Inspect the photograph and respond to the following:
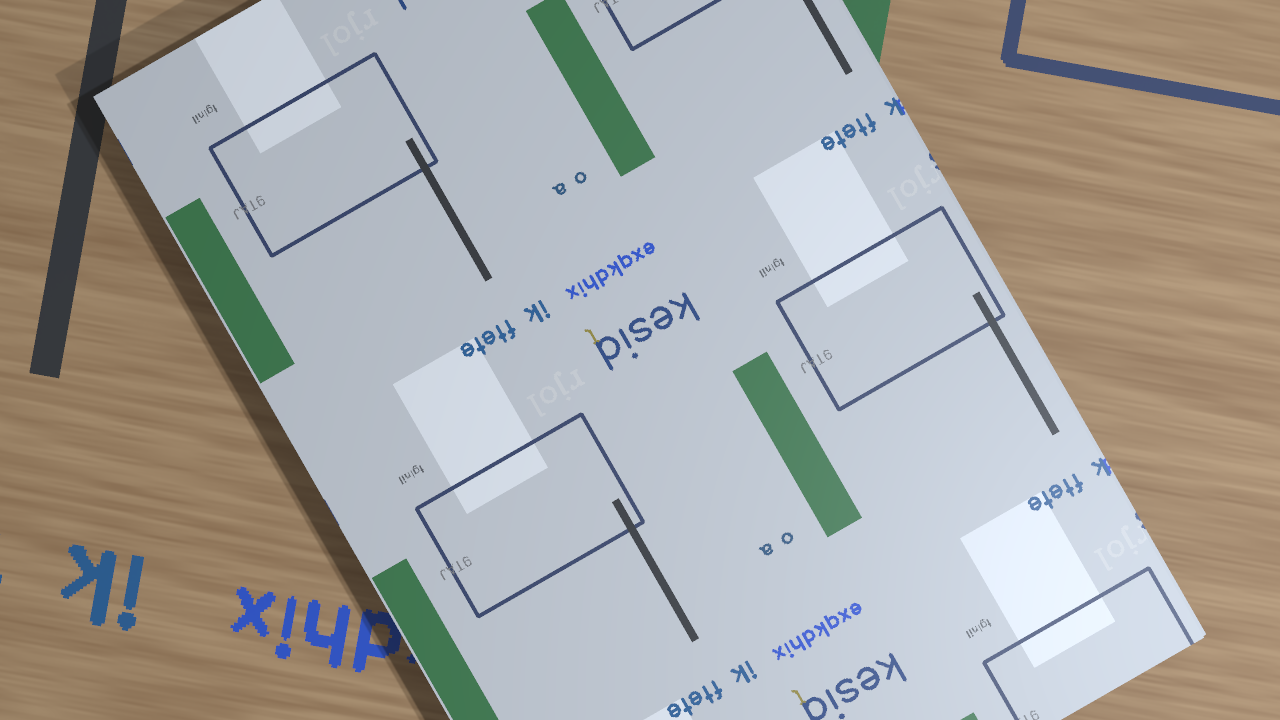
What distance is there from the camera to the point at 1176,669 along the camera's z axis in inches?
12.78

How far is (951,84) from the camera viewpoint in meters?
0.33

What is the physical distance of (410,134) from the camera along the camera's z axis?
300mm

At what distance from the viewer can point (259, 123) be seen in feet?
0.98

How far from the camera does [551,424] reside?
300 millimetres

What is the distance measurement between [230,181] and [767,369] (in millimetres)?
123

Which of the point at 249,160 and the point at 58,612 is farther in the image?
the point at 58,612

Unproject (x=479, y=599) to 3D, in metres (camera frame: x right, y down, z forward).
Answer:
(-0.035, 0.052, 0.300)

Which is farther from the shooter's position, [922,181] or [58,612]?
[58,612]

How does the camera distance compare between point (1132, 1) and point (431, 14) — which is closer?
point (431, 14)

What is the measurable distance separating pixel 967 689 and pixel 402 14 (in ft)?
0.62

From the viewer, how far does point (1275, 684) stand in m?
0.33

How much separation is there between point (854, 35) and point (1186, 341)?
10.7 centimetres

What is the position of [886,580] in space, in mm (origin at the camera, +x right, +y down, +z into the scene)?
(53, 48, 300)

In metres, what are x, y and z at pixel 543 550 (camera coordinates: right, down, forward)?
(-0.021, 0.041, 0.300)

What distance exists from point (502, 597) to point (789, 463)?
6.8 centimetres

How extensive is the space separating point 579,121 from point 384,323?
61 millimetres

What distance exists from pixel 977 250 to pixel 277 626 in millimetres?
181

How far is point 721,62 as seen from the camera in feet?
0.98

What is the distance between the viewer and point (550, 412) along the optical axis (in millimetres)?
300

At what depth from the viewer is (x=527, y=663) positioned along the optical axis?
300mm
